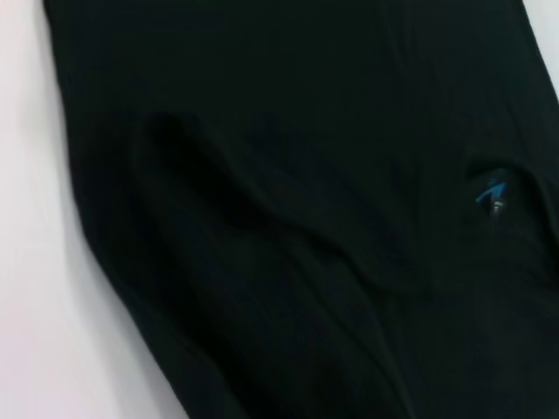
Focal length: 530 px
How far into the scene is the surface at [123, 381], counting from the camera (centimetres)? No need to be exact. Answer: 19 centimetres.
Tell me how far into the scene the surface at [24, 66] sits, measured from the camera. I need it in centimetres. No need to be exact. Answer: 20 centimetres.
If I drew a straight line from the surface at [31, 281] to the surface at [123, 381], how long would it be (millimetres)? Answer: 46 millimetres.
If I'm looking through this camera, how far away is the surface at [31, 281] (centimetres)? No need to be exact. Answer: 18 centimetres.
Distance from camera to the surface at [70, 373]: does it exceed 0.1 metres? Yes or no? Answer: Yes.
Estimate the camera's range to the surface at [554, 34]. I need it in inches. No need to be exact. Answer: 24 inches.
